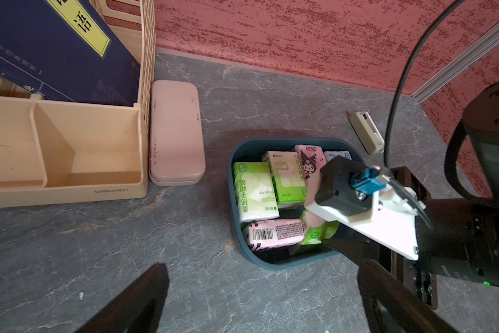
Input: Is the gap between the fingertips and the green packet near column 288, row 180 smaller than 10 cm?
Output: No
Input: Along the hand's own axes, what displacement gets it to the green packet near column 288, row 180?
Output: Right 3.5 cm, down 6.6 cm and forward 17.6 cm
